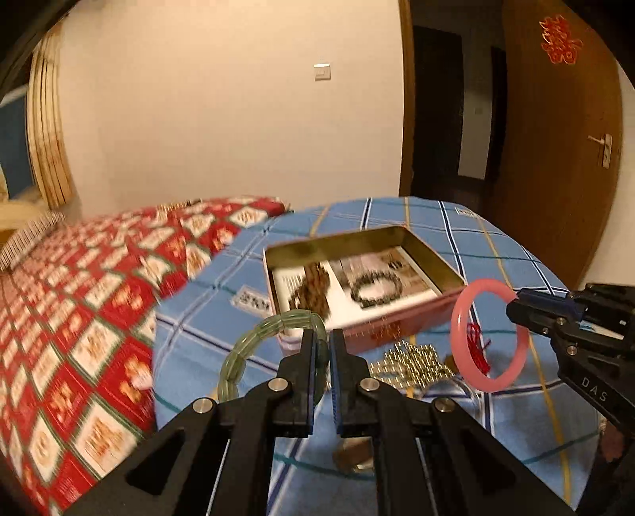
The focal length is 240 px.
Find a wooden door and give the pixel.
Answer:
(556, 158)

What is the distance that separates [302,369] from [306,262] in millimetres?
247

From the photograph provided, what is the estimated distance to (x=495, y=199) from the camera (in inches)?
54.98

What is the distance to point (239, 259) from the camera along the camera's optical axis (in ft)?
1.095

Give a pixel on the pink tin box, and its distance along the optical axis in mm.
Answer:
(401, 322), 210 mm

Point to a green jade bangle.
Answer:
(254,341)

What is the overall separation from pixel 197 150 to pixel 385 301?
1.588 meters

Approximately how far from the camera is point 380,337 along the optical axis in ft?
0.700

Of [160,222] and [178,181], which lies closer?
[160,222]

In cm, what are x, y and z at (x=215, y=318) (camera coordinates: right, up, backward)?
(-11.2, -4.8, -24.1)

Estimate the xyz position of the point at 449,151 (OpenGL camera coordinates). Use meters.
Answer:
(1.553, 1.464, -2.379)

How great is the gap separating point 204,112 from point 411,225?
1.466m

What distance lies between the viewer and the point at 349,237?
324mm

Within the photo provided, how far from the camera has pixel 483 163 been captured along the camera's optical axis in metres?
2.376

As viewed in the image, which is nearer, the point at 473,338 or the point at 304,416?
the point at 304,416

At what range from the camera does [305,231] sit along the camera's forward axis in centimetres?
39.3

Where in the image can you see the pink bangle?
(490,333)

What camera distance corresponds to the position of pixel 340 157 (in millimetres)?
1265

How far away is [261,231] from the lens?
0.396m

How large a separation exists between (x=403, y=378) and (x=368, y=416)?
14.5cm

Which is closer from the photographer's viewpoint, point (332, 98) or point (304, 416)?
point (304, 416)
